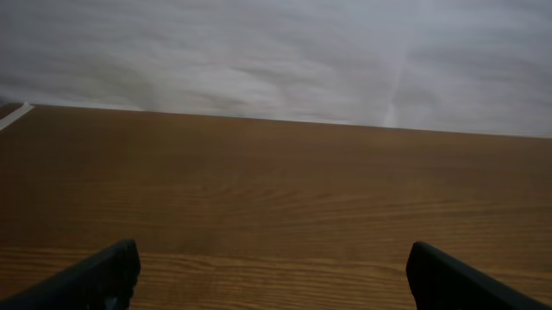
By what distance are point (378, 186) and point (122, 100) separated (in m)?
0.563

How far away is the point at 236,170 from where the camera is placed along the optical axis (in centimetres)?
45.6

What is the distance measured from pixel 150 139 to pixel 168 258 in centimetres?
29.2

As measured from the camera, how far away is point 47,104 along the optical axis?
63.1 cm

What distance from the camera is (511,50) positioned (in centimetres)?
56.2

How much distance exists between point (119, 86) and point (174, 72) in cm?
13.0

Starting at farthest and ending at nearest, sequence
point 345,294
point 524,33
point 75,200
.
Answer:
point 524,33
point 75,200
point 345,294

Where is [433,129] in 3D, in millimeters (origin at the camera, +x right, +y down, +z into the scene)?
(385, -62, 654)

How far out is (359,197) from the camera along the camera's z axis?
415 mm

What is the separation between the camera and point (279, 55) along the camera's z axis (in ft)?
1.881

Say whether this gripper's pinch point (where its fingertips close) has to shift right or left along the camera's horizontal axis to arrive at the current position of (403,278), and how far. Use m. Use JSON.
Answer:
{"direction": "right", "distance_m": 0.143}

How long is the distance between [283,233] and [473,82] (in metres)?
0.555

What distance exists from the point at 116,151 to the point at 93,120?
0.512ft

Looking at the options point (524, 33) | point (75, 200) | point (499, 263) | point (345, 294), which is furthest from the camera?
point (524, 33)

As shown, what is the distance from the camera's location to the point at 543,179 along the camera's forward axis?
0.493 m

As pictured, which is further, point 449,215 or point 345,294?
point 449,215

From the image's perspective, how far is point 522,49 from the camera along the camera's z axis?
22.13 inches

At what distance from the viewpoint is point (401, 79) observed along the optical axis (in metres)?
0.596

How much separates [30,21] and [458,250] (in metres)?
0.814

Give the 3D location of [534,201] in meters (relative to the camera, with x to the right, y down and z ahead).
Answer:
(0.414, 0.071, 0.434)

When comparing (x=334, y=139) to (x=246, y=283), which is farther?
(x=334, y=139)

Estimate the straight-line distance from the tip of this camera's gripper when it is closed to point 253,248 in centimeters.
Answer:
23.6

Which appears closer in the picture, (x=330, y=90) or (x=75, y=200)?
(x=75, y=200)

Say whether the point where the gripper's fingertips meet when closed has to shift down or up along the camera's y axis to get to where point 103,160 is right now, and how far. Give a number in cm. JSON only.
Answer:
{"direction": "up", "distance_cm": 2.8}

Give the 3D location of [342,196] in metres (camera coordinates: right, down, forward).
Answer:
(0.108, 0.061, 0.415)

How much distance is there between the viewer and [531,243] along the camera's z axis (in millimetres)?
354

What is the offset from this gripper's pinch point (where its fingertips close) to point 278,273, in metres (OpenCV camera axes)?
(0.009, 0.088, 0.197)
